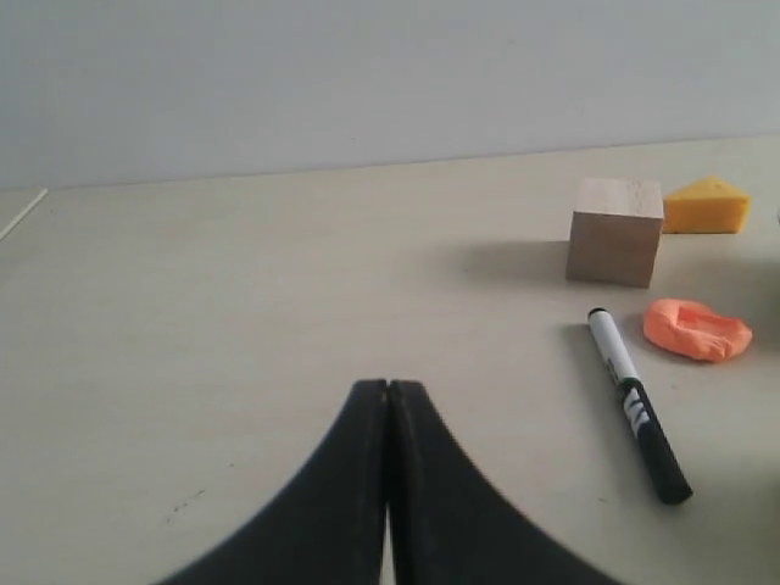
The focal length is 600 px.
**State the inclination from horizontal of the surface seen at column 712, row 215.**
89 deg

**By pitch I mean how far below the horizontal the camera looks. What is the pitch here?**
35 deg

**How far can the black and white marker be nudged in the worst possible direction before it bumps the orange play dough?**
2.4 centimetres

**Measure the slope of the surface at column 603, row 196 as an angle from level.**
1 deg

